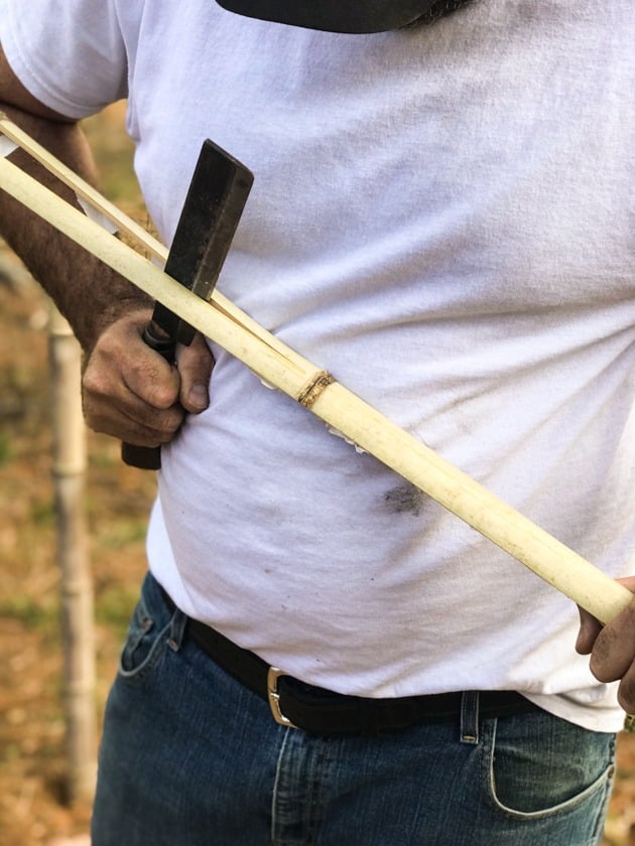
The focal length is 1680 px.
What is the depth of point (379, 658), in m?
1.327
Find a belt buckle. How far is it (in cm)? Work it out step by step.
Position in the image: (276, 697)
Opposite edges: (270, 667), (282, 724)
Size in pixels = √((282 − 270)² + (724 − 667)²) = 58 px
Actual size ≈ 4.9 cm
Depth = focal length × actual size / size in pixels = 1680 × 4.9 / 58 = 141.9 cm
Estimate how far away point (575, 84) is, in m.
1.174
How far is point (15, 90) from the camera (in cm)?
144.4
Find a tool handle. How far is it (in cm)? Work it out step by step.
Position in the image: (149, 451)
Opposite edges: (140, 468), (160, 327)
Size in pixels = √((160 − 140)² + (468 − 327)²) = 142 px
Actual size ≈ 12.1 cm
Depth = focal length × actual size / size in pixels = 1680 × 12.1 / 142 = 143.2 cm
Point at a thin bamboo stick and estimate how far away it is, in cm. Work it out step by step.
Position in the image: (73, 557)
Opposite edges: (52, 307), (85, 795)
Size in pixels = √((85 − 52)² + (795 − 307)²) = 489 px
Actual size ≈ 66.3 cm
Depth = focal length × actual size / size in pixels = 1680 × 66.3 / 489 = 227.8 cm
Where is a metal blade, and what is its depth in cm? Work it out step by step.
Position in the image: (206, 230)
Opposite edges: (173, 340), (228, 153)
Size in pixels = √((228 − 173)² + (340 − 153)²) = 195 px
Actual size ≈ 14.2 cm
Depth = focal length × actual size / size in pixels = 1680 × 14.2 / 195 = 122.3 cm
